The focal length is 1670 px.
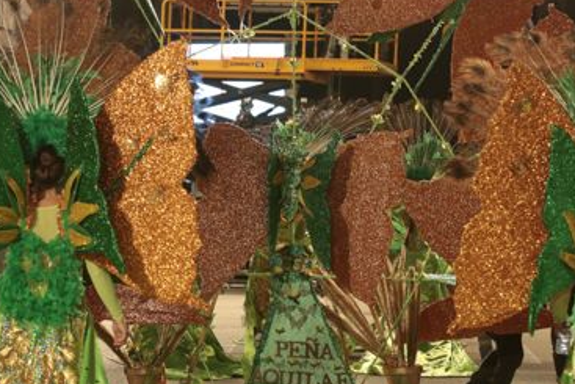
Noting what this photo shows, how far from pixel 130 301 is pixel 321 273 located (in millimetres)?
1349

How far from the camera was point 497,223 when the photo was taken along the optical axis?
733 cm

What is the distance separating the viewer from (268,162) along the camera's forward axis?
35.1 feet

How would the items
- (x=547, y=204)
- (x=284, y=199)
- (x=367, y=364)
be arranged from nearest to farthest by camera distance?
(x=547, y=204) → (x=284, y=199) → (x=367, y=364)

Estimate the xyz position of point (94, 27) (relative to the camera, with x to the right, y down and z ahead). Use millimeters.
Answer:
(-1031, -880, 8916)

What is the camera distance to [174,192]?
764 centimetres

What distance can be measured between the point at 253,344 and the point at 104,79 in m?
3.84

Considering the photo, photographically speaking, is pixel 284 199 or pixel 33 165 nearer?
pixel 33 165

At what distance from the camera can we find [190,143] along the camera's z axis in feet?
25.2

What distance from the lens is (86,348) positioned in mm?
7353

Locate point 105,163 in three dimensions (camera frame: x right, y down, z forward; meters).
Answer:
(-0.84, -0.13, 7.68)

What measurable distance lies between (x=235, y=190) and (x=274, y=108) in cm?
1224

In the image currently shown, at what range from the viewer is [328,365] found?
423 inches

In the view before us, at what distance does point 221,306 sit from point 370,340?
10748 mm

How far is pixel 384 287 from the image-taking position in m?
11.9

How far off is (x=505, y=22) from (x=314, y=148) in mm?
1889

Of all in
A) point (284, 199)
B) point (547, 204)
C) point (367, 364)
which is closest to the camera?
point (547, 204)

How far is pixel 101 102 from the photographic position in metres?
8.18

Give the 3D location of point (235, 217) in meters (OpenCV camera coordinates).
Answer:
(-0.33, 0.16, 10.66)

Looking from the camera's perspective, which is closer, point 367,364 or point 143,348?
point 143,348

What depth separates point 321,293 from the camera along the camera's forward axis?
39.3 ft

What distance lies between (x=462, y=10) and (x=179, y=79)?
464 cm

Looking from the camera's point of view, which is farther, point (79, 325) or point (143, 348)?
point (143, 348)
